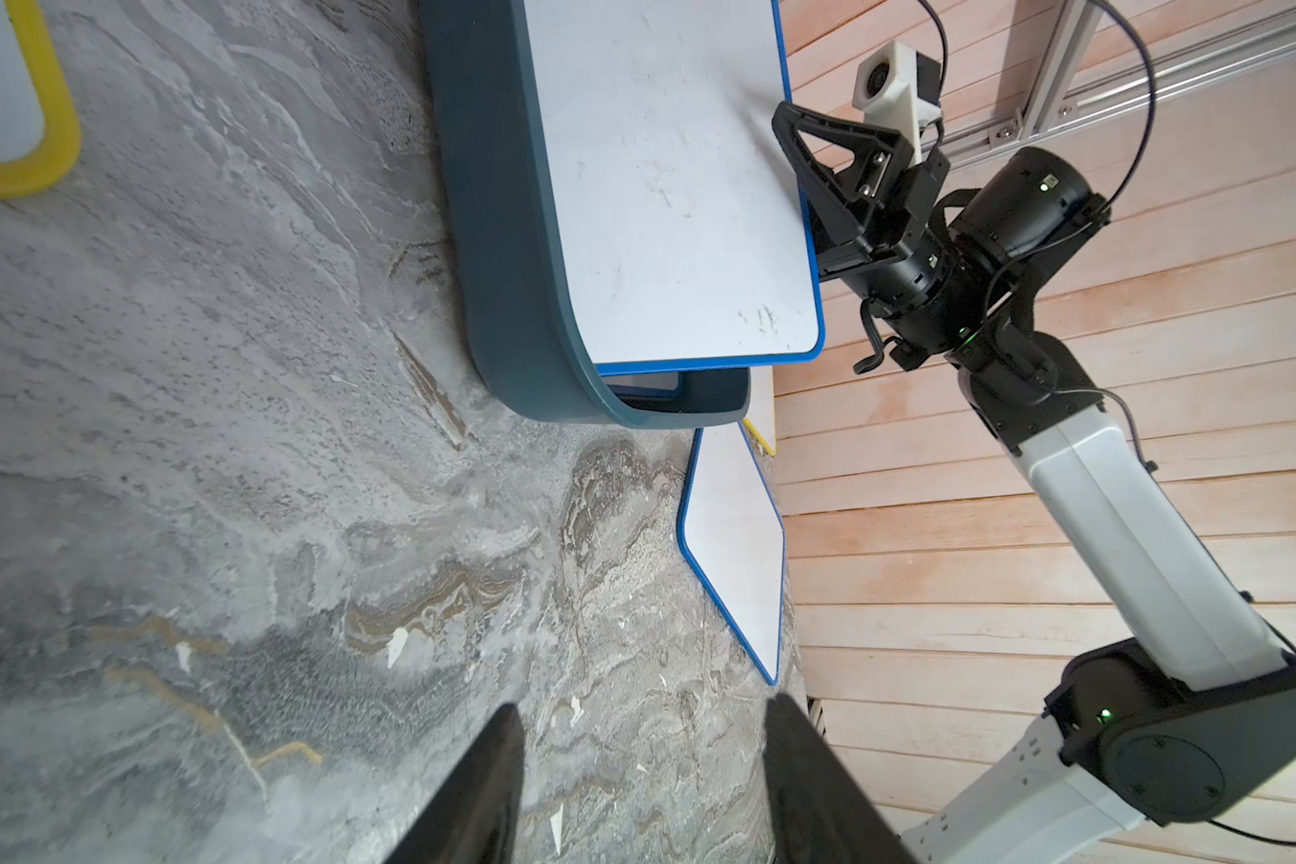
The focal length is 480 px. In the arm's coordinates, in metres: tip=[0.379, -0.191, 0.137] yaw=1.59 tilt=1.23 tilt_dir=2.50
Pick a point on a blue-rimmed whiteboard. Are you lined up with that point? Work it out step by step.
Blue-rimmed whiteboard: at (677, 186)
Spot straight below the gripper: (310, 691)
Offset right in the image: about 0.072 m
Offset up in the image: about 0.210 m
Image right, in the arm's axes = (cos(yaw), sin(yaw)) = (cos(1.59), sin(1.59)) = (-0.019, 1.000)
Image up, in the arm's axes = (-sin(yaw), cos(yaw)) = (-1.000, -0.019)
Move = offset right * image right + offset up * image up = 0.072 * (-0.019, 1.000) + 0.210 * (-1.000, -0.019) = (-0.211, 0.068) m
Target = tip + move = (0.379, -0.191) + (-0.211, 0.068) = (0.168, -0.123) m
Distance to move = sqrt((-0.211)^2 + 0.068^2) = 0.222 m
Lined up (within 0.02 m)? 0.222 >= 0.02, so no
